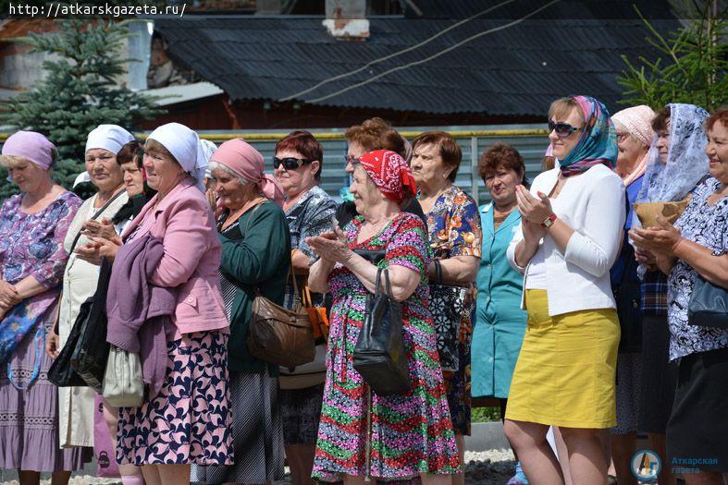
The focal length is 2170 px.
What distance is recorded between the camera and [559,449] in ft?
36.2

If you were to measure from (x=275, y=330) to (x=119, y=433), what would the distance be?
121cm

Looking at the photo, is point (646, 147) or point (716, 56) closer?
point (646, 147)

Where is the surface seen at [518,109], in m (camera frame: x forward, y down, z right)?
(34.22, -2.10, 2.44)

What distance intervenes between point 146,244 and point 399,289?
46.9 inches

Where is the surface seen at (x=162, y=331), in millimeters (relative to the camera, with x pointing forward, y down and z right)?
(9953, 408, -927)

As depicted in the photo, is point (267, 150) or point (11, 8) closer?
point (267, 150)

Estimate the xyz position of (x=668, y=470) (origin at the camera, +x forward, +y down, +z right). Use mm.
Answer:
(11242, 1186, 1580)

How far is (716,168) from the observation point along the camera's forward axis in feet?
31.3

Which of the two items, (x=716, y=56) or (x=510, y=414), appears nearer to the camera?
(x=510, y=414)

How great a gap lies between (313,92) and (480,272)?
19.5 meters

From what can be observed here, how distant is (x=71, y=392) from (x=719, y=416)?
510 centimetres

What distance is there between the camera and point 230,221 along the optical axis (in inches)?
458

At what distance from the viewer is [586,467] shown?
32.4 ft

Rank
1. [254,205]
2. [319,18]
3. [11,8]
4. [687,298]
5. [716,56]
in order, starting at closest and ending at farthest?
[687,298] → [254,205] → [716,56] → [11,8] → [319,18]

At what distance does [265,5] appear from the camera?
42.2 meters

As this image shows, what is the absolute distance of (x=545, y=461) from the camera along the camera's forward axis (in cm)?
1013

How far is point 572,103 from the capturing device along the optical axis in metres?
10.3

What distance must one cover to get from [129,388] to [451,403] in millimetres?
3054

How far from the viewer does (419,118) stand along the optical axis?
3394 cm

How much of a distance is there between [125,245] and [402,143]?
2945 millimetres

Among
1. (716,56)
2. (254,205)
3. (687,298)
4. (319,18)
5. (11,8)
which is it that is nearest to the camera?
(687,298)

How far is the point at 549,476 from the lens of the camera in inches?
398
